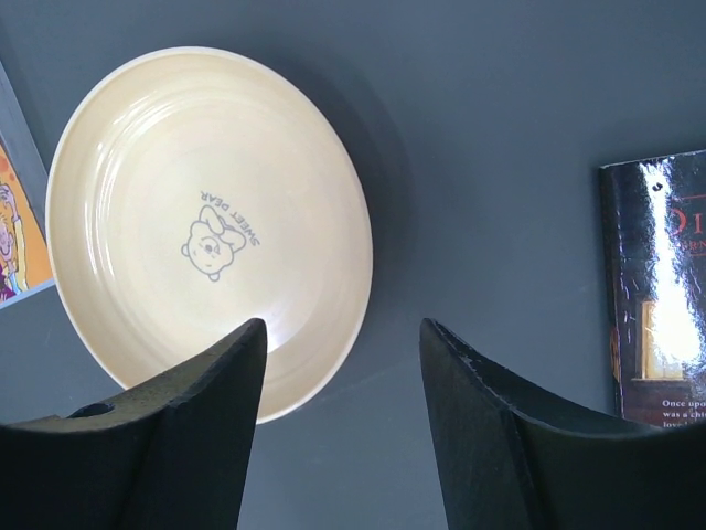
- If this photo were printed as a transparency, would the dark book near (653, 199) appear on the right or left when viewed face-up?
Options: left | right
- right
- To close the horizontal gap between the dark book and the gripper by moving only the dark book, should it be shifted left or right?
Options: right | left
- left
